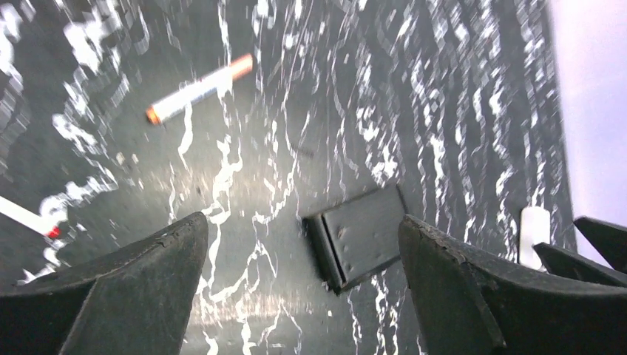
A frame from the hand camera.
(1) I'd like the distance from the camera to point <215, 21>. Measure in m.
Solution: about 0.341 metres
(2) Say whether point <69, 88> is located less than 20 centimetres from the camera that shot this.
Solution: no
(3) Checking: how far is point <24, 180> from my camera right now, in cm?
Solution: about 24.9 centimetres
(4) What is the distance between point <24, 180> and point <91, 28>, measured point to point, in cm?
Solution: about 14.4 centimetres
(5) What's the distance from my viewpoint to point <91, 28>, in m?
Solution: about 0.284 metres
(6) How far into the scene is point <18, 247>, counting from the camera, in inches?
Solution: about 9.5 inches
